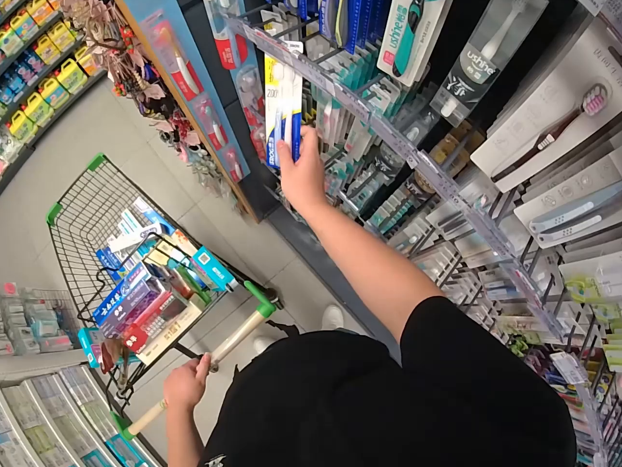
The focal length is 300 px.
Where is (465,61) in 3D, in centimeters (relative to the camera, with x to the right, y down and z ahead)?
(15.2, -15.8, 21.8)

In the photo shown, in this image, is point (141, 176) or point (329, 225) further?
point (141, 176)

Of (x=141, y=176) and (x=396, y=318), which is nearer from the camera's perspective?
(x=396, y=318)

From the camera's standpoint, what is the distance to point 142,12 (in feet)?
0.96

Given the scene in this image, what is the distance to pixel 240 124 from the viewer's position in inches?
29.40

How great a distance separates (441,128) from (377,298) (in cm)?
27.5

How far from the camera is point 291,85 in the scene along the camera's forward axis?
0.42 meters

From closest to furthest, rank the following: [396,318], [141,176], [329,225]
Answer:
[396,318] → [329,225] → [141,176]

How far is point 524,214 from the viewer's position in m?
0.28

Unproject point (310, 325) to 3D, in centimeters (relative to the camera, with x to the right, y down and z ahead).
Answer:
(0.6, 48.3, 151.9)

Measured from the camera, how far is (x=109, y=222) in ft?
3.61

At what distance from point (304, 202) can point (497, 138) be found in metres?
0.29

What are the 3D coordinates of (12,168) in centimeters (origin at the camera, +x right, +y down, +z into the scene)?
(-287.1, -62.7, 172.0)

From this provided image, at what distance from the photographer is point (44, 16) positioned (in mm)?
1039

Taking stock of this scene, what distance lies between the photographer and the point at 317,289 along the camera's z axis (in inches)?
61.46

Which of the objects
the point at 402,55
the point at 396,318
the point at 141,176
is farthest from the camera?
the point at 141,176

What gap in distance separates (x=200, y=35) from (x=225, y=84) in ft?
0.54

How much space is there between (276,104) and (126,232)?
93.6cm

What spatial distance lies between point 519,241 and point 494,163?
0.577ft

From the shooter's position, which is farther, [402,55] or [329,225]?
[329,225]

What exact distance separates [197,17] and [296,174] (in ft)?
1.06

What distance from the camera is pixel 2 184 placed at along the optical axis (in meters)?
1.73

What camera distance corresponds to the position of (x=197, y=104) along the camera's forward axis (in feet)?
1.81
